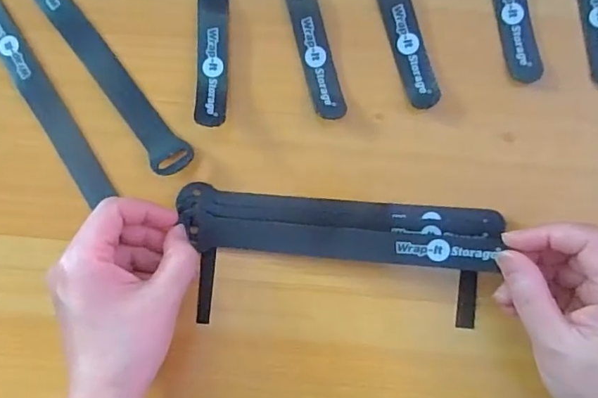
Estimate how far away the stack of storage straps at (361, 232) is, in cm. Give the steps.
Edge pixels: (178, 215), (502, 246)
Actual size: about 20.0 cm
Size in pixels = sqrt((502 - 178)^2 + (246 - 215)^2) = 325 px
Focal length: about 510 px
Distance from the camera = focal length * actual size / size in pixels = 510 * 20.0 / 325 = 31.4 cm
